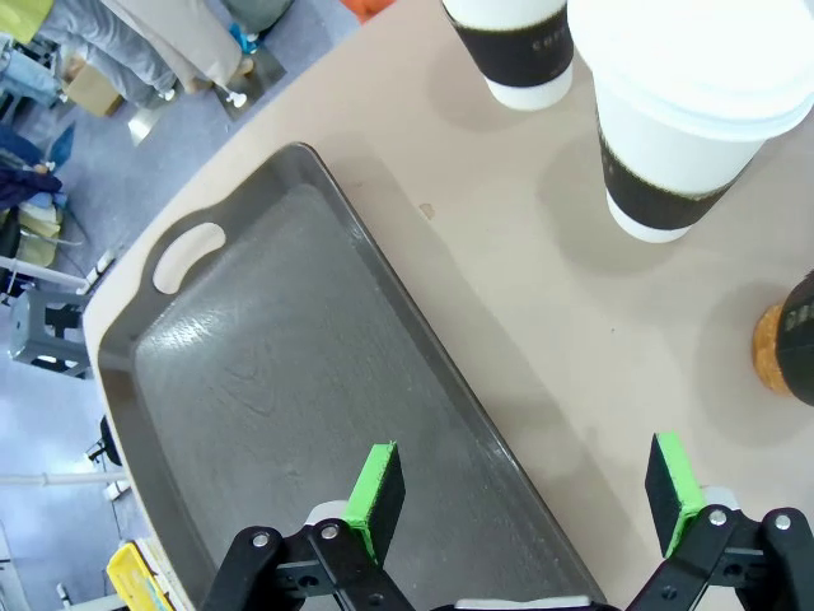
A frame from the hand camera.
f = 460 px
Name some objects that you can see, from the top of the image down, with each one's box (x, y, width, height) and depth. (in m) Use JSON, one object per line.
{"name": "white paper cup", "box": [443, 0, 131, 111], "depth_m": 0.219}
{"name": "cardboard box", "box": [64, 57, 58, 60], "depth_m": 1.779}
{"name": "white paper cup", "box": [595, 80, 169, 163], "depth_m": 0.154}
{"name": "gray serving tray", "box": [99, 144, 503, 464], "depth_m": 0.323}
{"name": "gray plastic stool", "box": [9, 289, 81, 88], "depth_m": 1.456}
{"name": "yellow plastic object", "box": [107, 542, 66, 69], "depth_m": 1.311}

